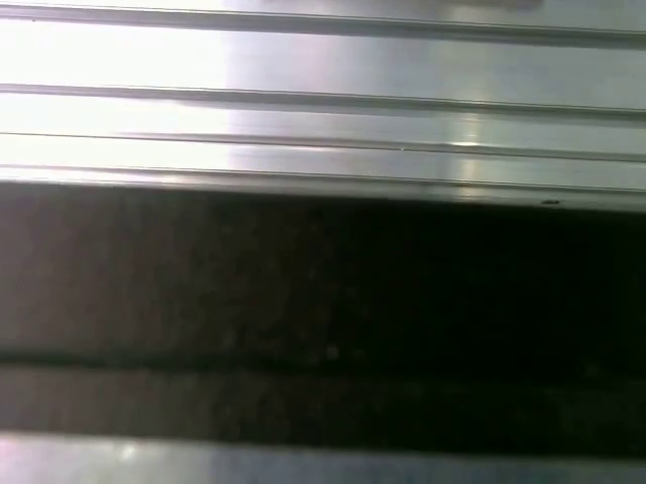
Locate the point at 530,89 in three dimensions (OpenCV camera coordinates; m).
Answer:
(0.106, -0.079, 0.201)

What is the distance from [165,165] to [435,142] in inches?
5.38

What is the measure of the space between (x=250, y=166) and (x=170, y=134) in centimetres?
4.4

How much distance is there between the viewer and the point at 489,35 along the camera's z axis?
0.654 ft

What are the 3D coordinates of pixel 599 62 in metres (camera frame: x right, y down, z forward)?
(0.141, -0.093, 0.201)

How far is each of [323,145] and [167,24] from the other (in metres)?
0.099

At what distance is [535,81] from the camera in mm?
200

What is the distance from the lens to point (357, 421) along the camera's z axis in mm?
150

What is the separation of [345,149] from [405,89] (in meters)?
0.042

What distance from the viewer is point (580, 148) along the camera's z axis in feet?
0.664

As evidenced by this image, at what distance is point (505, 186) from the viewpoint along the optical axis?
202 mm

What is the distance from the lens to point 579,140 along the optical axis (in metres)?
0.202

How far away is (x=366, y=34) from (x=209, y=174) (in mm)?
105

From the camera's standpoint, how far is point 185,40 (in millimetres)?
198

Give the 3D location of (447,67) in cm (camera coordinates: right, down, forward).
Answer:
(6.4, -9.0, 20.0)

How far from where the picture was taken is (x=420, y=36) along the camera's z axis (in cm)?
19.9

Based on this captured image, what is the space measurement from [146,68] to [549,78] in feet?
0.665

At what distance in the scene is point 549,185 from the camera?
0.203 meters
